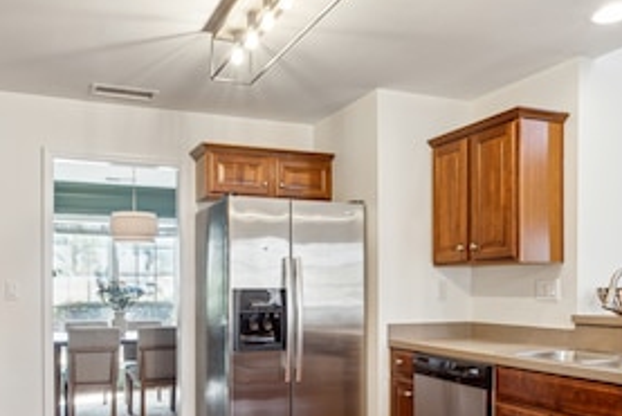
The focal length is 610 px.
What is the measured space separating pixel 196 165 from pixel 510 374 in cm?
248

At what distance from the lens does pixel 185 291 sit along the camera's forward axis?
4125 mm

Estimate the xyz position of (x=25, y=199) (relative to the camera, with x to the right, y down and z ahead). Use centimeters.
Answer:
(-179, -4, 380)

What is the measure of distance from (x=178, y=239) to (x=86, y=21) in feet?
5.44

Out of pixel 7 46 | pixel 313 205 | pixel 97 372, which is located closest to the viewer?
pixel 7 46

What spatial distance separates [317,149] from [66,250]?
14.2ft

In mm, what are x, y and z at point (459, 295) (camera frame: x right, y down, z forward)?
(966, 598, 4035)

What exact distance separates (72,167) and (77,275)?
5.14 feet

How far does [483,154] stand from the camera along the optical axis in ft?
11.8

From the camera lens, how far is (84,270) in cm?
757

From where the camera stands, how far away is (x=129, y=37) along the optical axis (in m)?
3.11

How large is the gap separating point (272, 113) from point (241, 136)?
0.28m

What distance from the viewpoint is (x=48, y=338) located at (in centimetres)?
372

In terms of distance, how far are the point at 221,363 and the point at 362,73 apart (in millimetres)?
1875

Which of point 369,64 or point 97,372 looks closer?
point 369,64

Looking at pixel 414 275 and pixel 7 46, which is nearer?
pixel 7 46

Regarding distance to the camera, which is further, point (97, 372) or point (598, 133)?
point (97, 372)

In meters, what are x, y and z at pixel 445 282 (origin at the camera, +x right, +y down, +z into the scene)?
(0.87, 0.50, 4.00)

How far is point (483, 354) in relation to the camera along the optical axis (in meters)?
2.94

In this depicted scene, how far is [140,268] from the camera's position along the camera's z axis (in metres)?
7.75

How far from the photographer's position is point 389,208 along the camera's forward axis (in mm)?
3889

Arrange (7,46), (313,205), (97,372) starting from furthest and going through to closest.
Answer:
(97,372)
(313,205)
(7,46)

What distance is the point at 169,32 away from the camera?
309cm
